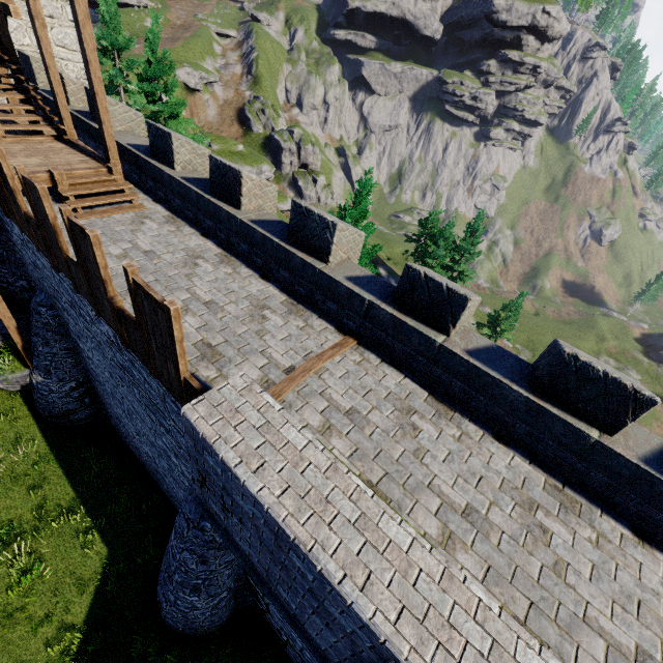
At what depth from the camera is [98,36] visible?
2508 cm

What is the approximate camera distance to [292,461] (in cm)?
388

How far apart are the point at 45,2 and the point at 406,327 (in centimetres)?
2018

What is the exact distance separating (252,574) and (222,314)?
4.67 m

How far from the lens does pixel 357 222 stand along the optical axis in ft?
52.5

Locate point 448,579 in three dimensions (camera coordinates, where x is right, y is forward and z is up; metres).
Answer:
(1.15, 3.28, -2.45)

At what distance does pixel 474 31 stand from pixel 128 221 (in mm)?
87149

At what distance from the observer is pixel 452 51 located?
7175 centimetres

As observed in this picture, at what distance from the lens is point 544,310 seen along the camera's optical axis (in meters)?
67.6

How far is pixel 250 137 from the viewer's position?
5122 cm

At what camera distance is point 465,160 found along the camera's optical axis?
249ft

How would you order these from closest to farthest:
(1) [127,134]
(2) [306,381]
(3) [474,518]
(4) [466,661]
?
(4) [466,661], (3) [474,518], (2) [306,381], (1) [127,134]

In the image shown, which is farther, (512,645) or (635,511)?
(635,511)

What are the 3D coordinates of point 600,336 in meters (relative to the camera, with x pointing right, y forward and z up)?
(51.19, 63.12, -0.89)

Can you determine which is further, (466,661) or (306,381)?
(306,381)

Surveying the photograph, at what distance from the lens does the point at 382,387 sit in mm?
6355

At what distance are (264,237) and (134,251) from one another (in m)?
3.25

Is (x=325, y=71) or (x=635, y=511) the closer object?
(x=635, y=511)

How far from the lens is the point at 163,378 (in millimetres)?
5605

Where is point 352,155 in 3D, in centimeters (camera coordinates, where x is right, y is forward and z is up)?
(468, 7300, 3867)

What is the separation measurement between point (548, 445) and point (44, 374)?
1433 cm

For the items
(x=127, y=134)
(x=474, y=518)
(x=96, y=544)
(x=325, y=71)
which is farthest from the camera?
(x=325, y=71)

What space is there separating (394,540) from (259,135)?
5896 cm
